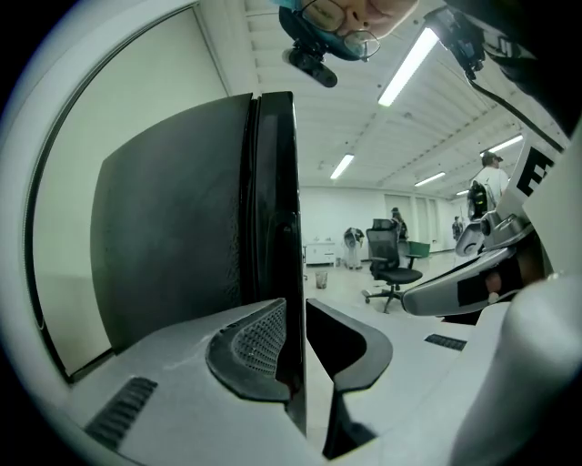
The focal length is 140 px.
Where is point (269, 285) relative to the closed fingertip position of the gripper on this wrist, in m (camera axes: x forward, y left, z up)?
(-0.002, 0.027, 0.010)

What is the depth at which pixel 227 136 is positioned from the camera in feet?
0.393

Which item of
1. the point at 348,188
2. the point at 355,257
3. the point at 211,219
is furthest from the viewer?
the point at 348,188

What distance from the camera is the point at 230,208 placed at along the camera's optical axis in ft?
0.382

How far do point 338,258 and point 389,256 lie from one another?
2564 mm

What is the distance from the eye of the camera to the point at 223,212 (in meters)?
0.116

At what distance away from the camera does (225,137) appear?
12.0 centimetres

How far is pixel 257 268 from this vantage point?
10.9cm

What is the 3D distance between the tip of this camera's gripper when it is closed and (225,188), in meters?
0.118

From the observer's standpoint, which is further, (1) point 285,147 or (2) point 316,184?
(2) point 316,184

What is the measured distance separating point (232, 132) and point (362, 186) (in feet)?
17.891

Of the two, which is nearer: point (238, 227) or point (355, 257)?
point (238, 227)

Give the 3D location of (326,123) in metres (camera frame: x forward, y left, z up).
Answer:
(2.186, -0.646, 2.074)

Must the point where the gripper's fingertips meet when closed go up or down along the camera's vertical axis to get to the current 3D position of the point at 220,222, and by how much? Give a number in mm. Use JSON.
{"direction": "up", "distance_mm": 62}

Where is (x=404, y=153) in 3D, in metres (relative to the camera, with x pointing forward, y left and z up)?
(2.784, -2.972, 2.104)

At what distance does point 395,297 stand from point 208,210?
2.158 metres

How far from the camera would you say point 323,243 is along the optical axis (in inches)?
170.07

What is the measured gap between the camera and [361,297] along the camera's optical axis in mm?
1887

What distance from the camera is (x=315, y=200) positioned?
468.5 centimetres

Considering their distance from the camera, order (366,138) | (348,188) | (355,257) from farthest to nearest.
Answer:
(348,188), (355,257), (366,138)

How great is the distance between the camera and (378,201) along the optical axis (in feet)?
15.271

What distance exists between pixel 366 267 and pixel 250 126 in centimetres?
448.7

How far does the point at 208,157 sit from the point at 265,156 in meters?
0.061

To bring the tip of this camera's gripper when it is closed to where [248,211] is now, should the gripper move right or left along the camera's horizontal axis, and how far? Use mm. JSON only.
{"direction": "left", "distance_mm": 45}

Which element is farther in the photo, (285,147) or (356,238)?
(356,238)

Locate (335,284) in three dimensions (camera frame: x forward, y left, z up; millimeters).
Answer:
(2600, -845, -1057)

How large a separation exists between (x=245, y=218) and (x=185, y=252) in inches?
2.67
